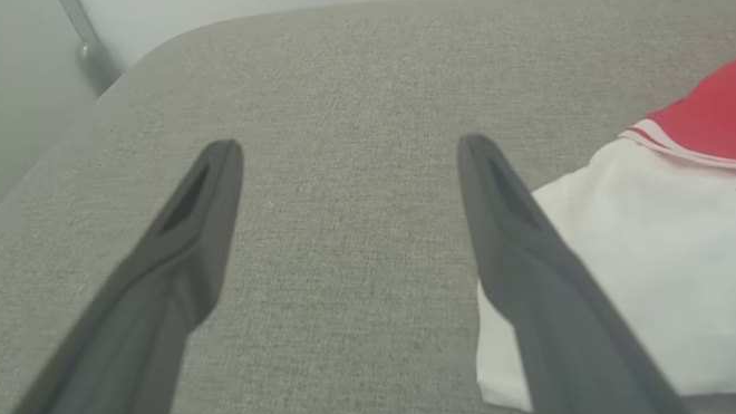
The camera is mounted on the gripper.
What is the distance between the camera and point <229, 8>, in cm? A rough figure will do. Roughly 69 centimetres.
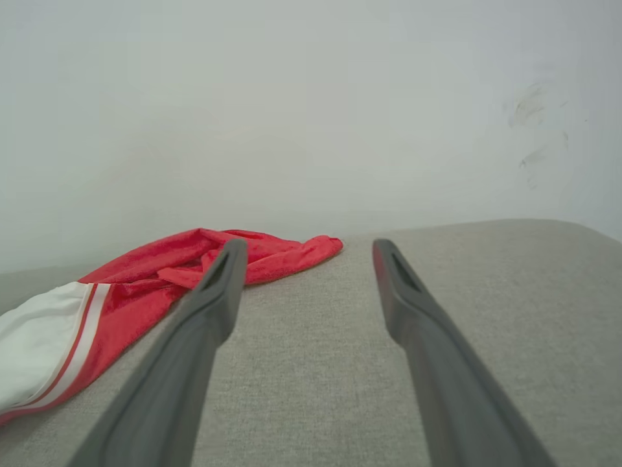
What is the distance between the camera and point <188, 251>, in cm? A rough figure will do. Roughly 35 centimetres.
